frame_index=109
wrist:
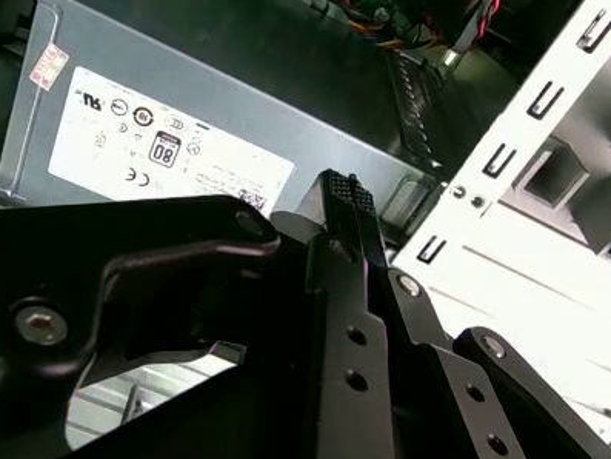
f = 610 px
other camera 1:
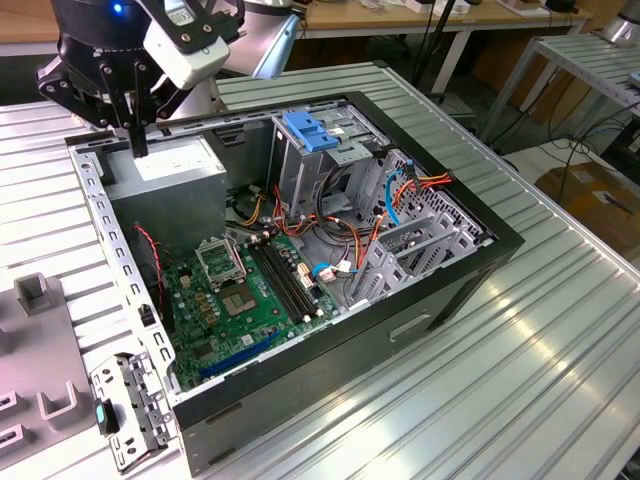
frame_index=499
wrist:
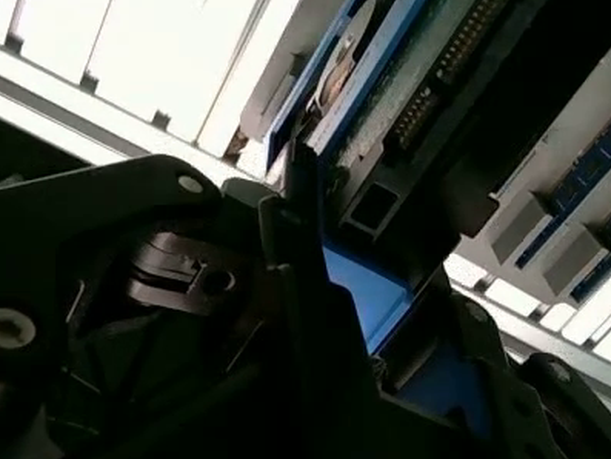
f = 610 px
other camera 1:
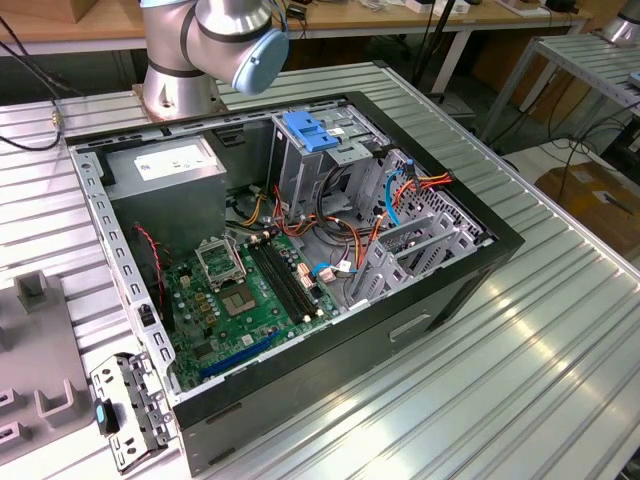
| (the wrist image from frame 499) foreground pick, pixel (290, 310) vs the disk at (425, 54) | Pixel (290, 310) |
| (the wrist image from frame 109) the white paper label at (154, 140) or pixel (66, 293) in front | Pixel (66, 293) |
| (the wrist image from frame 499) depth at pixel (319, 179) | 0.146 m |
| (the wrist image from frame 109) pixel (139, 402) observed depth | 0.494 m |
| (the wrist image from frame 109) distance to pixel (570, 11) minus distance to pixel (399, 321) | 0.058 m |
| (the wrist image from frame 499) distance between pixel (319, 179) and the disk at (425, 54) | 0.037 m |
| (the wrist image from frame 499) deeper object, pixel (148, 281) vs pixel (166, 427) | Pixel (148, 281) |
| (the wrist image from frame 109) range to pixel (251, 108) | 0.201 m |
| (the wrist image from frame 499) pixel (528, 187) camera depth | 0.310 m |
